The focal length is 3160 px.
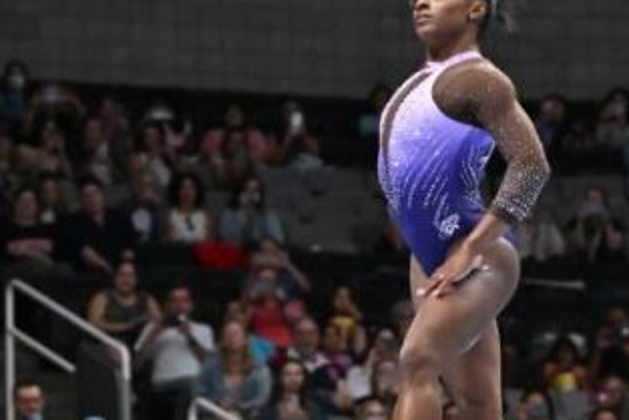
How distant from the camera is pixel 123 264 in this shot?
59.7 feet

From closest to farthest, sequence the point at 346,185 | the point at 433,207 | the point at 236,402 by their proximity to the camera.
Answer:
the point at 433,207 → the point at 236,402 → the point at 346,185

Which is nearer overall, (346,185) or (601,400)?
(601,400)

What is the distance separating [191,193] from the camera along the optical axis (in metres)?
20.3

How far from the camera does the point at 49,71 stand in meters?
23.9

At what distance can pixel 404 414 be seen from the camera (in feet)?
28.8

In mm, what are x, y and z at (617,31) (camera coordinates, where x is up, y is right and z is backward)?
(1427, 2420, -25150)

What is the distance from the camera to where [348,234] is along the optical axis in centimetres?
2136

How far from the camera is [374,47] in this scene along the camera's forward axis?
2486cm

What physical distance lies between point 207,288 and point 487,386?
1056 cm

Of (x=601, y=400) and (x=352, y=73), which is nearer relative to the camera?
(x=601, y=400)

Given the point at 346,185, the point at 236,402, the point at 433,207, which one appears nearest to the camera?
the point at 433,207

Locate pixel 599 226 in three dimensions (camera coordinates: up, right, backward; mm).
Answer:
(-108, 1916, -21186)

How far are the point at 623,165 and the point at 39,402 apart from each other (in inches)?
293

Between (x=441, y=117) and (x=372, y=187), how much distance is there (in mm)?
13167

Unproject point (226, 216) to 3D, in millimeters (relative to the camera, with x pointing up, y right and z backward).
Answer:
(-39, -570, -20352)

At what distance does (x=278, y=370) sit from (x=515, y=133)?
898 cm

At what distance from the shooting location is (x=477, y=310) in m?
8.73

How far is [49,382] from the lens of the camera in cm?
1834

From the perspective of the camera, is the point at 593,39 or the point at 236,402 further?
the point at 593,39

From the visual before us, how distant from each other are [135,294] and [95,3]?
21.2ft

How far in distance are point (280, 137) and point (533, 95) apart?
284 cm

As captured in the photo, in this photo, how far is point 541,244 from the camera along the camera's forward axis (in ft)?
69.4
